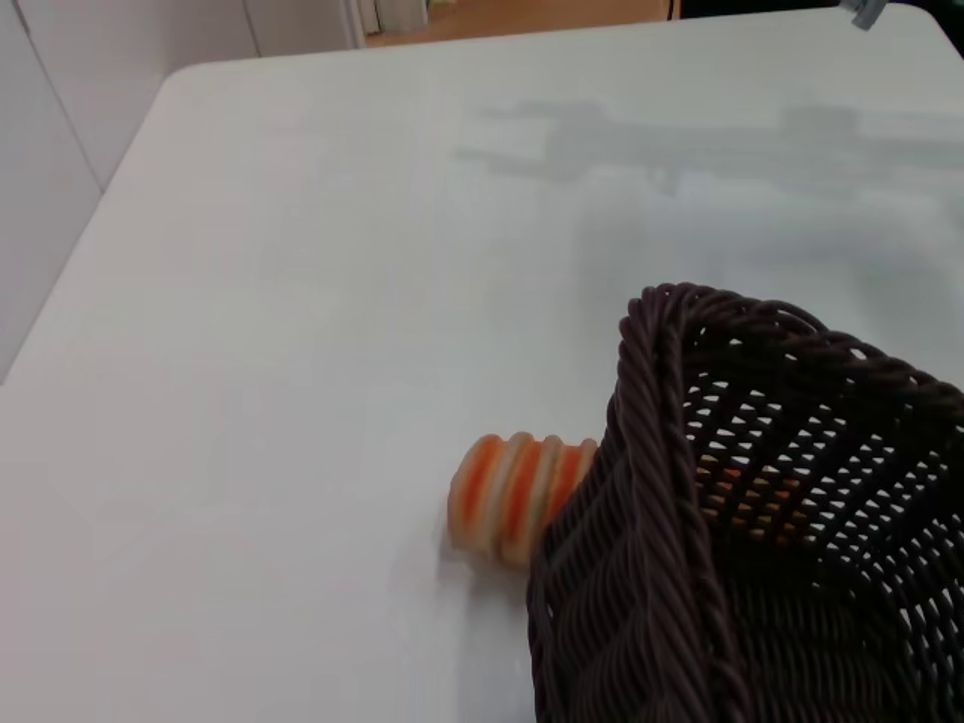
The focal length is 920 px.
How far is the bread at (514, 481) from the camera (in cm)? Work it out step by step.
Actual size ~ 5.3 cm
Opposite edges: (471, 551), (540, 440)
Size in the image = sqrt((540 - 471)**2 + (551 - 440)**2) = 131 px
Distance = focal length * actual size / size in the image = 920 * 5.3 / 131 = 37.2 cm
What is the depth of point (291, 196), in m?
0.596
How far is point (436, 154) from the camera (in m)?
0.609
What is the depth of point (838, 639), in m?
0.344
